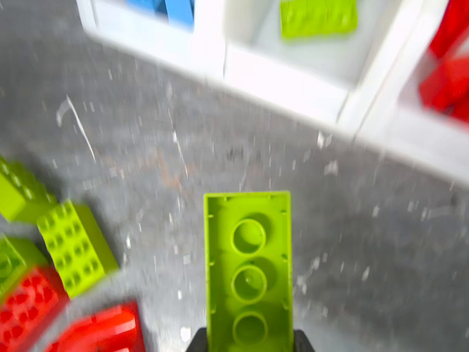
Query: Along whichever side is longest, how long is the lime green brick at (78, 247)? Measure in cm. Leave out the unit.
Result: 6.6
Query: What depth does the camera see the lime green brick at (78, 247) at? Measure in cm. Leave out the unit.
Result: 17.8
